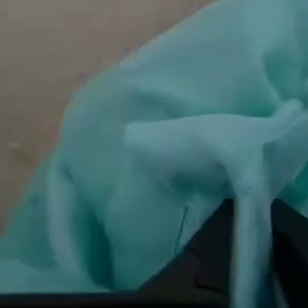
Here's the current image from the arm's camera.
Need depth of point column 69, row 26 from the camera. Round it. 9 in.
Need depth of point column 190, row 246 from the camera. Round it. 3 in.
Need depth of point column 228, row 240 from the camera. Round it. 3 in.
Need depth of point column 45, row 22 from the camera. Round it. 9 in.
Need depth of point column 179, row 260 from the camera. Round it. 3 in.
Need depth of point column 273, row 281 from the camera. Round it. 4 in.
